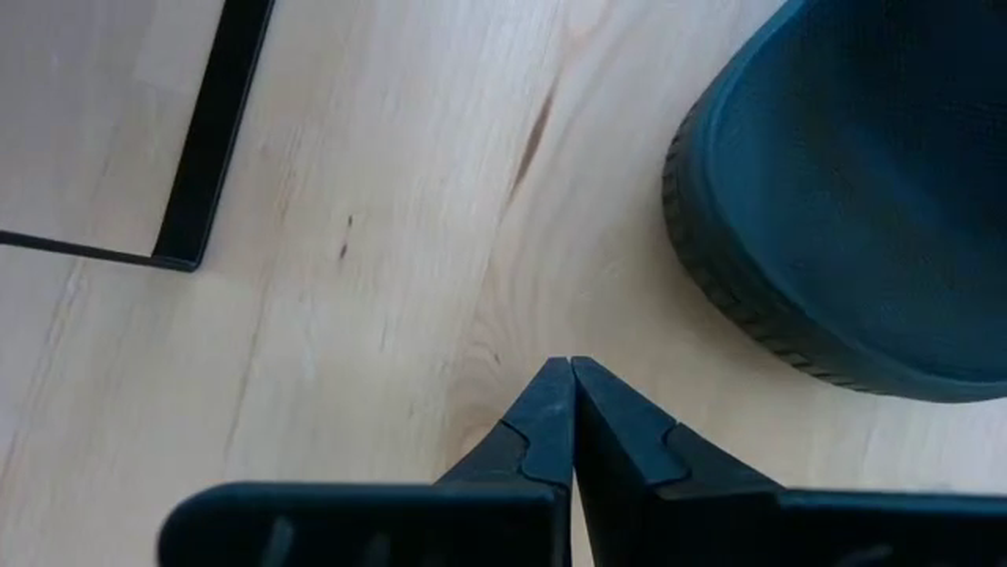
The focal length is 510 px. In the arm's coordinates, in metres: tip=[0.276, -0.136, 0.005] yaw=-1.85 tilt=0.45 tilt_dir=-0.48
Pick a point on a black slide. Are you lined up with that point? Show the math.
Black slide: at (837, 166)
Spot straight below the gripper: (545, 373)
Gap right in the image ≈ 0.067 m
Gap up in the image ≈ 0.048 m
Image right, in the arm's axes = (cos(yaw), sin(yaw)) = (cos(-1.85), sin(-1.85)) = (-0.276, -0.961)
Image up, in the arm's axes = (-sin(yaw), cos(yaw)) = (0.961, -0.276)
Move = gap right × image right + gap up × image up = 0.067 × (-0.276, -0.961) + 0.048 × (0.961, -0.276) = (0.028, -0.078) m
Goal = tip + move = (0.276, -0.136) + (0.028, -0.078) = (0.304, -0.214) m
Distance to move = √(0.028² + (-0.078)²) = 0.083 m
Lined up (within 0.02 m)? 0.083 ≥ 0.02, so no
